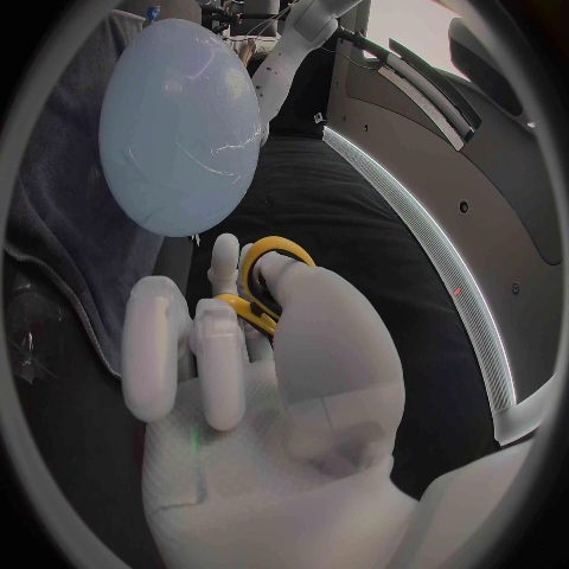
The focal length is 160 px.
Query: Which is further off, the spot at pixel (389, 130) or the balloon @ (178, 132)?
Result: spot at pixel (389, 130)
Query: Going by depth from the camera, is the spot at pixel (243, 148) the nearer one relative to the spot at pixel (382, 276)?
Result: Yes.
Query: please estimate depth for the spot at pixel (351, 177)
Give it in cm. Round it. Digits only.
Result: 155
